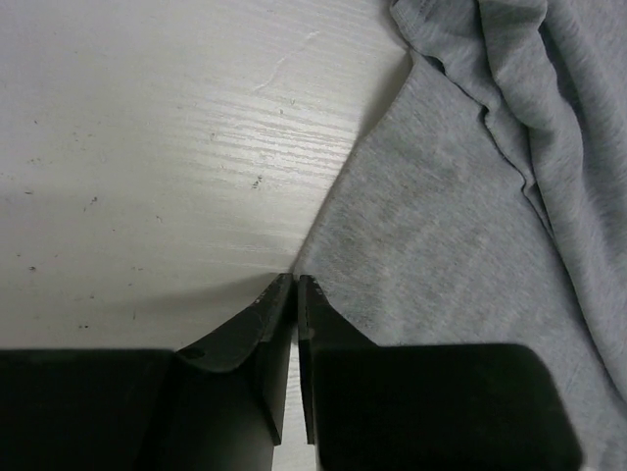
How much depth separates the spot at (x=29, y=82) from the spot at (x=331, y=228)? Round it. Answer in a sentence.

I'd say 4cm.

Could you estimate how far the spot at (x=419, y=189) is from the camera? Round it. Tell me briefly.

Close to 17cm.

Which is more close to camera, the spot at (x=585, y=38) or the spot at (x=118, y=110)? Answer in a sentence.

The nearer one is the spot at (x=118, y=110).

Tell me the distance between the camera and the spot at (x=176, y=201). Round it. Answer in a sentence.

It's 14cm away.

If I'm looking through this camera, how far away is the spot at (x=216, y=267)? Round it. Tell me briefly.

Roughly 14cm from the viewpoint.

